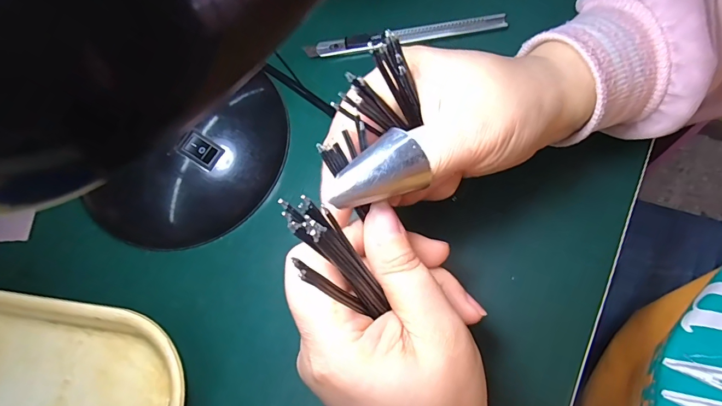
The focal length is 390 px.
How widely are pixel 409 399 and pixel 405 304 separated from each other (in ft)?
0.10

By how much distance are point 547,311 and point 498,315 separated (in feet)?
0.09

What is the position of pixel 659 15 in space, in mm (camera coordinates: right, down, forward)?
(132, -83, 164)

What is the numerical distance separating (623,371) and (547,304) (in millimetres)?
132

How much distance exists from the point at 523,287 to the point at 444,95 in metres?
0.13

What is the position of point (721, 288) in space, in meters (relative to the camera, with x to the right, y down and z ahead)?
(0.184, 0.044, 0.188)

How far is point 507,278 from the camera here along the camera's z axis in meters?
0.22

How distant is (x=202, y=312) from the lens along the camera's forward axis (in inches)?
9.23

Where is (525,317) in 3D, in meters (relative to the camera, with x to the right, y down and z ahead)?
(0.093, 0.064, 0.215)

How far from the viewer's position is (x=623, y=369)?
0.929 feet

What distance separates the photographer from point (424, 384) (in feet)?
0.44

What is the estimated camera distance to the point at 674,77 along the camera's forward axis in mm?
168

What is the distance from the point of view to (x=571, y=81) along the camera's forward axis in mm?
161

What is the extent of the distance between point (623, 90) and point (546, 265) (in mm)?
102

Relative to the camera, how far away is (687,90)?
0.545ft

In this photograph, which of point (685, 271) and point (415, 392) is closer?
point (415, 392)

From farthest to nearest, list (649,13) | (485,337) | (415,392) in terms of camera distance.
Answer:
(485,337), (649,13), (415,392)

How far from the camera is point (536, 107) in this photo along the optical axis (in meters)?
0.15

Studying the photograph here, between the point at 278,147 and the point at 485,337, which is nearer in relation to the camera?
the point at 485,337

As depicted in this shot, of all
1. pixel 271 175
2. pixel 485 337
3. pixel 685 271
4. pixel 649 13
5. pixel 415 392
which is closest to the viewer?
pixel 415 392

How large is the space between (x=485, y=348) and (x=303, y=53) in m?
0.22

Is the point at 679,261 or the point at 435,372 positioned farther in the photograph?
the point at 679,261

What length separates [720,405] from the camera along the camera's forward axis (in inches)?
6.62
